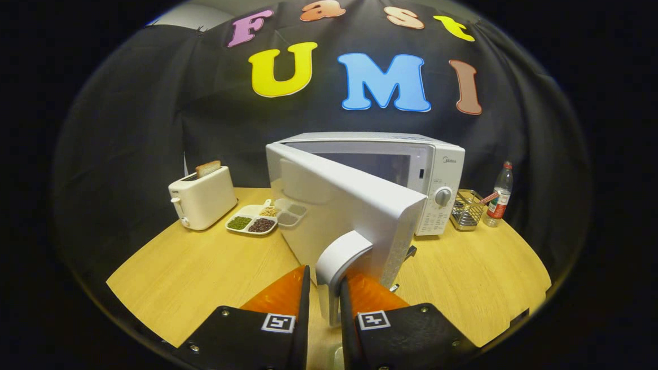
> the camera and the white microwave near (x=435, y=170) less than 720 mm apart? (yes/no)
yes
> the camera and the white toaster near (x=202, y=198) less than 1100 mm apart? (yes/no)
yes
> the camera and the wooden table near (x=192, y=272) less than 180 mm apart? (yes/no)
no
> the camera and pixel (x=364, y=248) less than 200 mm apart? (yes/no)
yes
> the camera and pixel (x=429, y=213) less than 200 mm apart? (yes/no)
no
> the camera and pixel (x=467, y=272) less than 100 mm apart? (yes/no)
no
